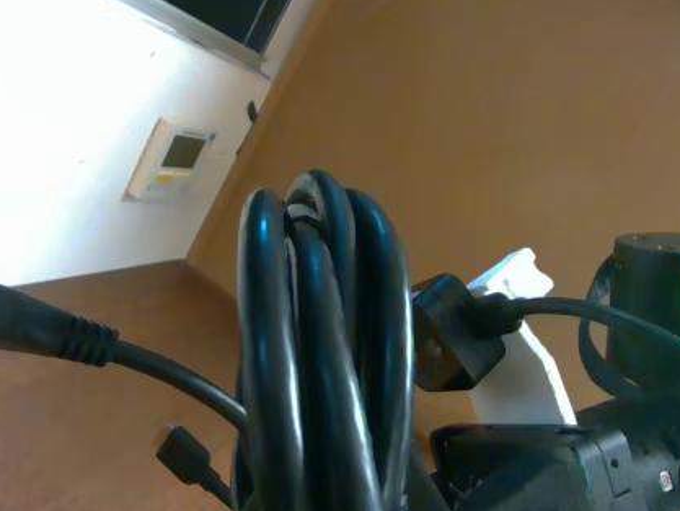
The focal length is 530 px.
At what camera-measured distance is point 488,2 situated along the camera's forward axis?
0.810 m

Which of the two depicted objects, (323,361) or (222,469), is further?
(222,469)

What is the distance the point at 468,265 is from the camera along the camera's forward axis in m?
0.847

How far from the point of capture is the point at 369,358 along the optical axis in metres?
0.074

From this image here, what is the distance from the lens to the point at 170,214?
89.8cm

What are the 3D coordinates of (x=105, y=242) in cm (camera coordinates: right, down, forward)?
(-34.5, -1.9, 79.0)

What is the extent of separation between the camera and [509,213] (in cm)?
81.9

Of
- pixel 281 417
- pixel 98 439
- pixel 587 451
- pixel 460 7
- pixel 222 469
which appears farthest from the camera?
pixel 460 7

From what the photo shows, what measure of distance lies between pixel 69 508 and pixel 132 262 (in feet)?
1.587

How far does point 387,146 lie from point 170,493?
1.984ft

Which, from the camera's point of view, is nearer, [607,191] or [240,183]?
[607,191]

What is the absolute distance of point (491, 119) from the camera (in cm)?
82.0

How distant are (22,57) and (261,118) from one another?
1.556 ft

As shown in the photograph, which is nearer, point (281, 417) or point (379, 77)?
point (281, 417)

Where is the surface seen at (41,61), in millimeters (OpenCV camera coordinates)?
(-298, -194, 539)

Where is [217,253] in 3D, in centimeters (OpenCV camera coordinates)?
(-23.0, -0.3, 101.0)

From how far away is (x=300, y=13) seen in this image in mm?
928

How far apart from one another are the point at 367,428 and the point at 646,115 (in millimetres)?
830

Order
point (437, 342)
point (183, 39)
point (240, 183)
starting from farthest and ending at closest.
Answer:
point (240, 183), point (183, 39), point (437, 342)

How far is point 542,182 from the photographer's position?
79.9cm

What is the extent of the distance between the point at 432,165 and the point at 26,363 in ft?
2.041

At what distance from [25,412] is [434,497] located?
570 millimetres

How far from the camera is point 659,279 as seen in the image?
0.700ft
